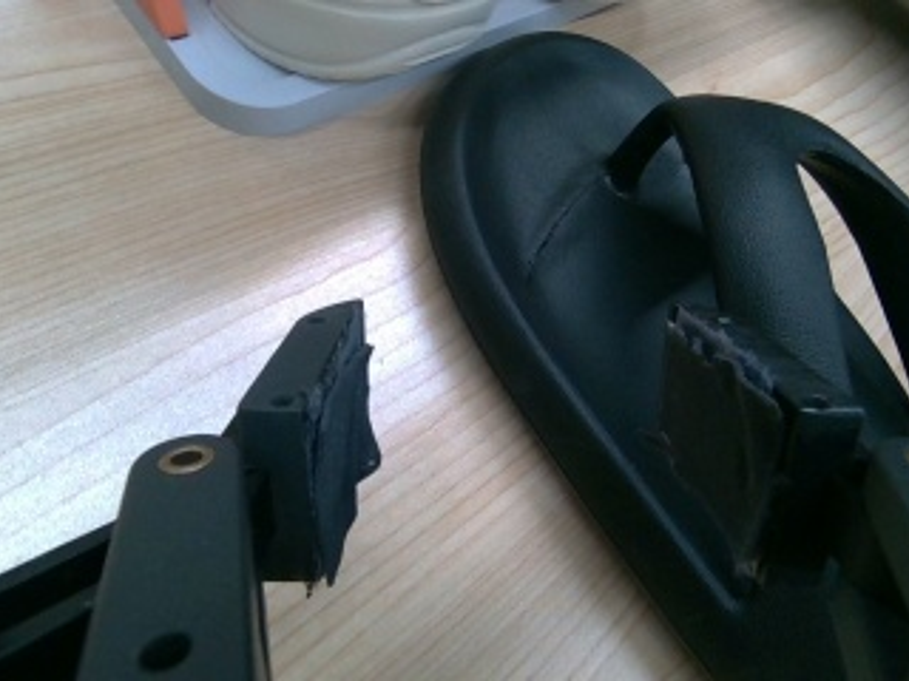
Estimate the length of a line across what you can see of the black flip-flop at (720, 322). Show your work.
Physical size ≈ 11.6 cm
Opposite edges: (547, 446), (901, 193)
Size in the image = sqrt((901 - 547)^2 + (446 - 193)^2) = 435 px
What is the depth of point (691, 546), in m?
0.142
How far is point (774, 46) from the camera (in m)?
0.274
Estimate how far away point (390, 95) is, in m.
0.195
